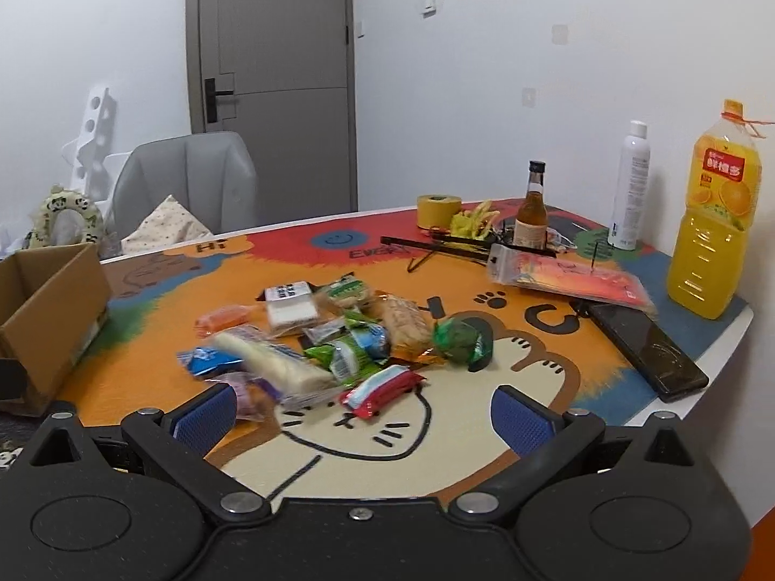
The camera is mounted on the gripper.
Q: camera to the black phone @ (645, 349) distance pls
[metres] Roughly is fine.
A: 0.34 metres
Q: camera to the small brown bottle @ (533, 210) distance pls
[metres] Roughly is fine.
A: 0.57 metres
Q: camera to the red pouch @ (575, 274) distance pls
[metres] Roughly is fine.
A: 0.48 metres
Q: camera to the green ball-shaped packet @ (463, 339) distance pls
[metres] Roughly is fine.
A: 0.35 metres
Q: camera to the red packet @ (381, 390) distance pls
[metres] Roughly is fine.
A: 0.31 metres
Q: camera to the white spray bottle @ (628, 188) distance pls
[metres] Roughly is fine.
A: 0.58 metres
